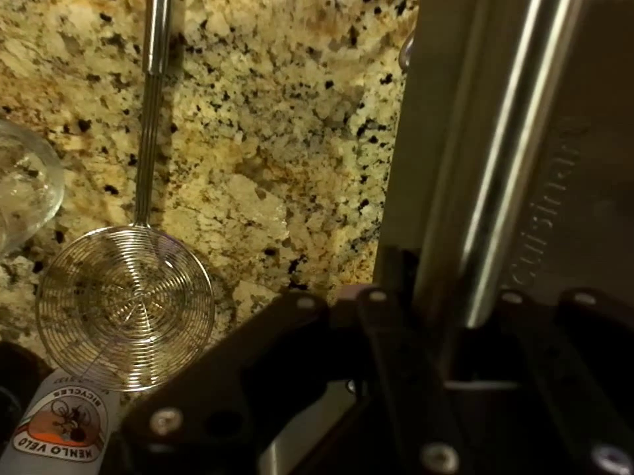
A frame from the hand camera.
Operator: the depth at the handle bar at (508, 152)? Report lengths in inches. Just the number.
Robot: 3.9
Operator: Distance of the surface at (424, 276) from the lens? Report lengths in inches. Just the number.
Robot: 4.8
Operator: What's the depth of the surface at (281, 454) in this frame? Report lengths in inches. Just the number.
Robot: 4.3
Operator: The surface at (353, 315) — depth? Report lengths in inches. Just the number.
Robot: 4.8
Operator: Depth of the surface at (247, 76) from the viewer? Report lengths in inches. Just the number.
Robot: 14.7
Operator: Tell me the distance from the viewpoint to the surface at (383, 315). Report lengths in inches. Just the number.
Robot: 4.6
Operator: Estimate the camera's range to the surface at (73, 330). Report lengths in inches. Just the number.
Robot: 17.8
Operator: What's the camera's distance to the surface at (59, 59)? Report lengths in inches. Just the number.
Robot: 13.9
